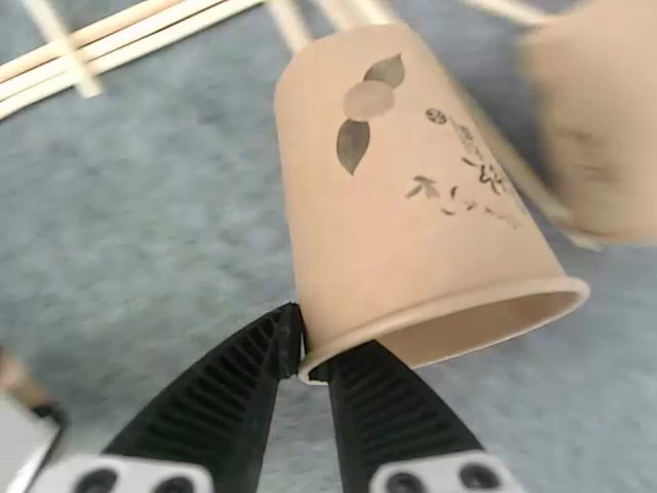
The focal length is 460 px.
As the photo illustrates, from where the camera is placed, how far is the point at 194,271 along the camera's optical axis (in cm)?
23.7

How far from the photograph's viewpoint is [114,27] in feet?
0.640

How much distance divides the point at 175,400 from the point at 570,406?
0.930 ft

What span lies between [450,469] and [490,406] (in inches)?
9.22

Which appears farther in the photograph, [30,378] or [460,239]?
[30,378]

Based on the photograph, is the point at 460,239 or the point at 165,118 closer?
the point at 460,239

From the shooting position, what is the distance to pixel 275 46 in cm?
20.6

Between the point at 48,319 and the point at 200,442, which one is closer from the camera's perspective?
the point at 200,442

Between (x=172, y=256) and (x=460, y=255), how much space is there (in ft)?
0.565

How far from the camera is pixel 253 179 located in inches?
8.82

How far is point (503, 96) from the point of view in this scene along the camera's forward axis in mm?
228

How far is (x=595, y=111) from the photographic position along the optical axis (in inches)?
7.25

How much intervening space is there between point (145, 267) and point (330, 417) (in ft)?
0.453

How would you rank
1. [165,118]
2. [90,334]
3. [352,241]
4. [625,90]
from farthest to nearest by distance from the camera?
[90,334] > [165,118] > [625,90] > [352,241]

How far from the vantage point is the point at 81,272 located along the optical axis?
0.751 feet

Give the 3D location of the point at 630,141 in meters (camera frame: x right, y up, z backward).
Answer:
(0.114, 0.041, -0.181)

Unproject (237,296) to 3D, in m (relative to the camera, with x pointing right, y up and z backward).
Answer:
(-0.053, -0.026, -0.244)

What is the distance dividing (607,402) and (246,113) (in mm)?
285

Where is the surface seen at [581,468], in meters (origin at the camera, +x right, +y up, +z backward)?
(0.167, -0.152, -0.319)

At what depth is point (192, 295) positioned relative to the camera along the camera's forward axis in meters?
0.241

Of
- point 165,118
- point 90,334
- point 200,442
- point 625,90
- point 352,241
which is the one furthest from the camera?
point 90,334

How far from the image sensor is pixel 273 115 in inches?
8.49

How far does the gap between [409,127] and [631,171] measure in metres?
0.119
